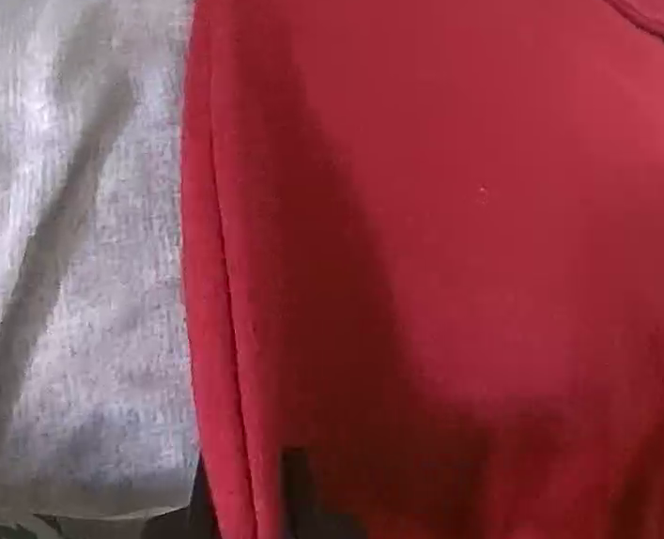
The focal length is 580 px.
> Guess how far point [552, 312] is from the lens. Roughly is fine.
16cm.
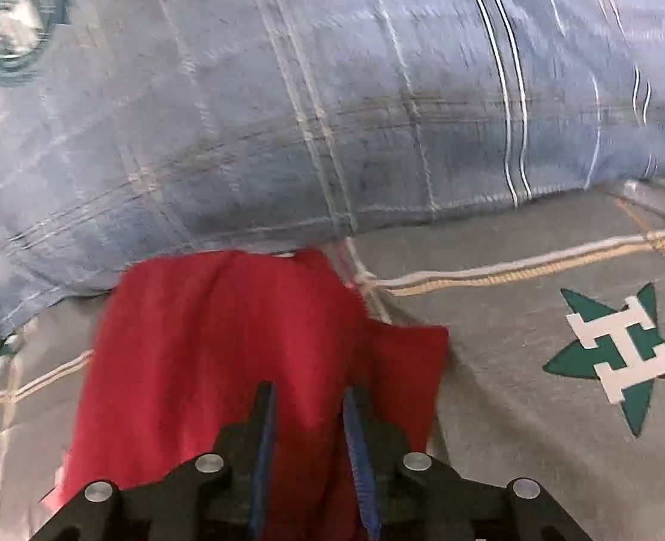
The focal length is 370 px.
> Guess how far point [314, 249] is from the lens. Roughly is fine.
32cm.
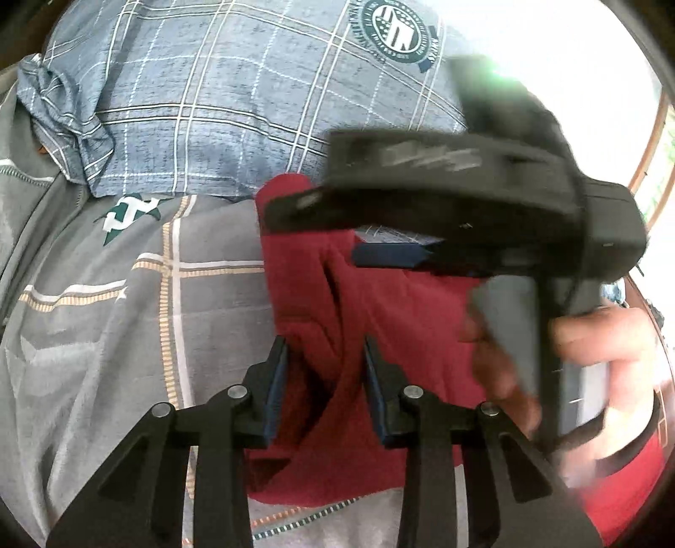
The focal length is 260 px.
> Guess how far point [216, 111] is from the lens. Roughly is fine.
23cm.
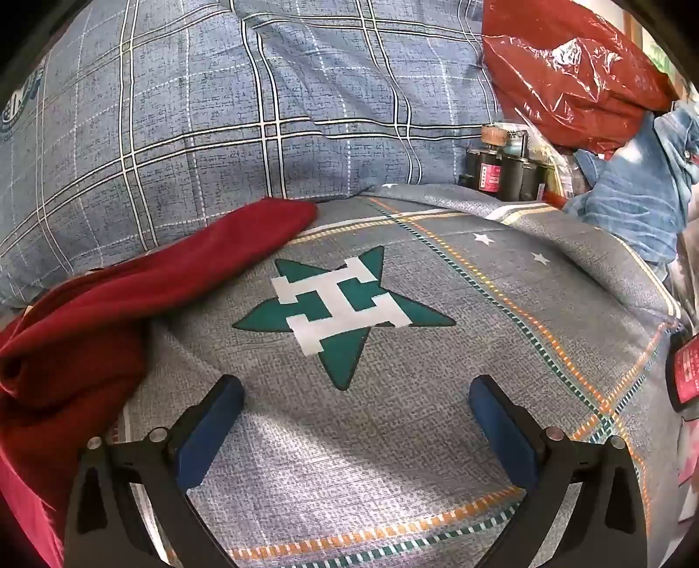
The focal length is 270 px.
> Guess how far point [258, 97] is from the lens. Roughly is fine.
19cm.
